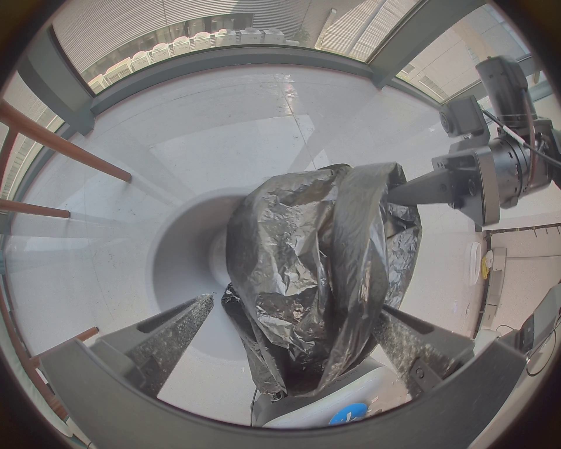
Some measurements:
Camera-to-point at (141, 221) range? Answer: around 33.3 cm
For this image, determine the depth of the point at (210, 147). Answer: around 39.3 cm
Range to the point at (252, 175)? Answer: around 41.6 cm
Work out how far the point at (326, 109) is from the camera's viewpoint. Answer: around 50.0 cm
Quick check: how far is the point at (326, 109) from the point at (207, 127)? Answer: around 45.0 cm
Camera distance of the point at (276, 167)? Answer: around 43.4 cm
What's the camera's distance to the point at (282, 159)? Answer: around 44.1 cm
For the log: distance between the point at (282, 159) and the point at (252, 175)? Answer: around 10.8 cm
